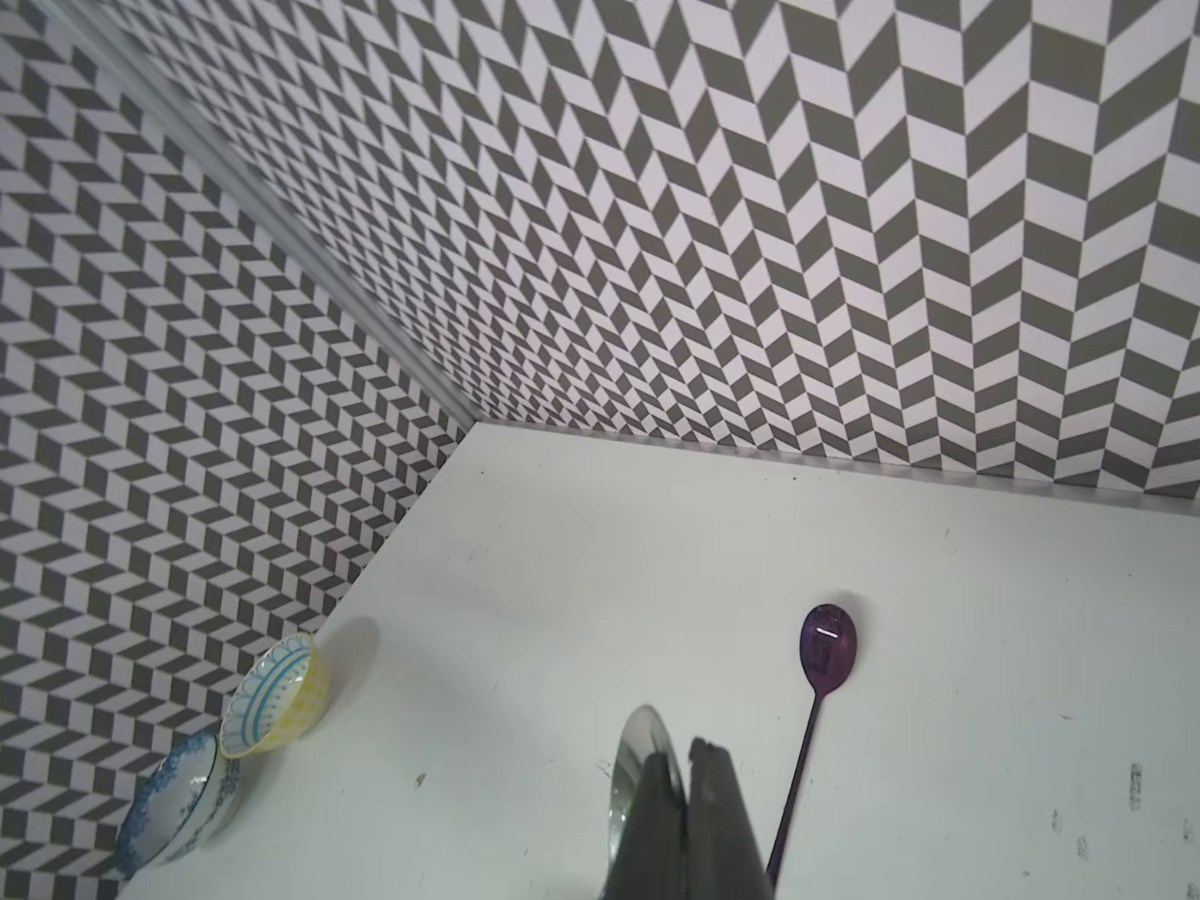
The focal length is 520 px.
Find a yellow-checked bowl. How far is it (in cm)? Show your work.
Position in the image: (260, 710)
Edge pixels: (221, 746), (324, 659)
Apparent span = √((324 - 221)² + (746 - 659)²) = 135 px
True span ≈ 14.7 cm
Distance = focal length × true span / apparent span = 520 × 14.7 / 135 = 56.6 cm
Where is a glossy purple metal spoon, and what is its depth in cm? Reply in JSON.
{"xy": [828, 633], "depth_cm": 30.8}
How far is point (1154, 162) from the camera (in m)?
0.21
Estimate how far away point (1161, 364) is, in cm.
26.6
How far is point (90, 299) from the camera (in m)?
0.53
